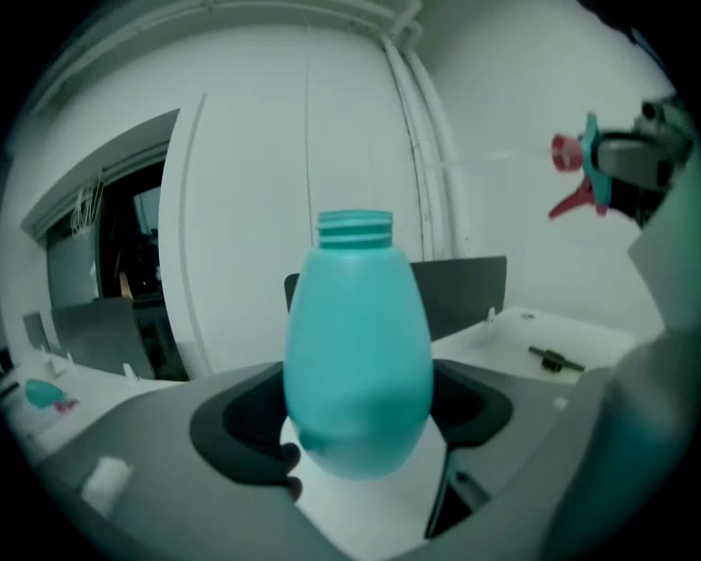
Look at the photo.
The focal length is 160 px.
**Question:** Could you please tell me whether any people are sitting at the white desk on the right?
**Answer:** No, nobody is sitting at that desk.

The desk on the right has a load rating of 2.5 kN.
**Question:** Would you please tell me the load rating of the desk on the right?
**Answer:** 2.5 kN

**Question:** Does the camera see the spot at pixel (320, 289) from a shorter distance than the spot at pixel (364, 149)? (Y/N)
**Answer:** Y

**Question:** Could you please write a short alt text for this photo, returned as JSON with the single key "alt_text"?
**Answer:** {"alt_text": "A gripper holding a teal bottle without a cap in a white-walled room with desks"}

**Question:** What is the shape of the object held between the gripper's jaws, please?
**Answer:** Rounded teardrop with a narrow, ridged neck

